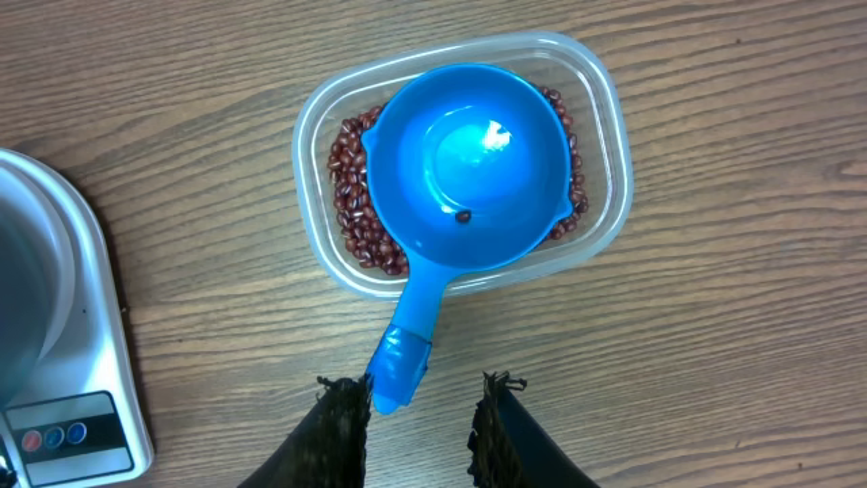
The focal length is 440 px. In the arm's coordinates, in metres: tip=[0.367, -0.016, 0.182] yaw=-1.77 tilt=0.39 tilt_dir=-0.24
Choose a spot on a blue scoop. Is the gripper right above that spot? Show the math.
Blue scoop: pixel (465, 141)
Where the gripper would land: (427, 310)
Error right in the image: about 0.019 m
Error up in the image: about 0.079 m
Image right, in the arm's axes = (cos(yaw), sin(yaw)) = (cos(-1.77), sin(-1.77)) = (-0.198, -0.980)
Image up, in the arm's axes = (-sin(yaw), cos(yaw)) = (0.980, -0.198)
Move = error right * image right + error up * image up = 0.019 * (-0.198, -0.980) + 0.079 * (0.980, -0.198) = (0.074, -0.034) m
Goal = tip + move = (0.367, -0.016) + (0.074, -0.034) = (0.441, -0.050) m
Length of the move = sqrt(0.074^2 + (-0.034)^2) = 0.081 m
Lined up (within 0.02 m)? 0.081 >= 0.02, so no
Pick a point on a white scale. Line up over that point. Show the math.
White scale: pixel (73, 433)
Where the gripper would land: (427, 310)
Error right in the image: about -0.218 m
Error up in the image: about -0.092 m
Image right, in the arm's axes = (cos(yaw), sin(yaw)) = (cos(-1.77), sin(-1.77)) = (-0.198, -0.980)
Image up, in the arm's axes = (-sin(yaw), cos(yaw)) = (0.980, -0.198)
Move = error right * image right + error up * image up = -0.218 * (-0.198, -0.980) + (-0.092) * (0.980, -0.198) = (-0.047, 0.232) m
Goal = tip + move = (0.367, -0.016) + (-0.047, 0.232) = (0.320, 0.216) m
Length of the move = sqrt((-0.047)^2 + 0.232^2) = 0.237 m
Lined up to begin with (within 0.02 m)? 0.237 >= 0.02, so no
